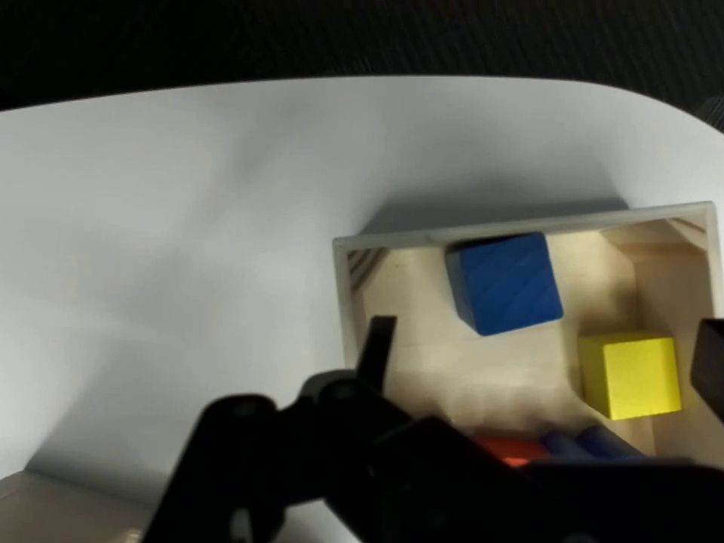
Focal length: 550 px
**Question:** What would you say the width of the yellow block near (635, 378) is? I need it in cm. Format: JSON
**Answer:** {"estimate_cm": 4}

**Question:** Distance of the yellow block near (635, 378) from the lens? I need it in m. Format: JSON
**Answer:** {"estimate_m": 0.22}

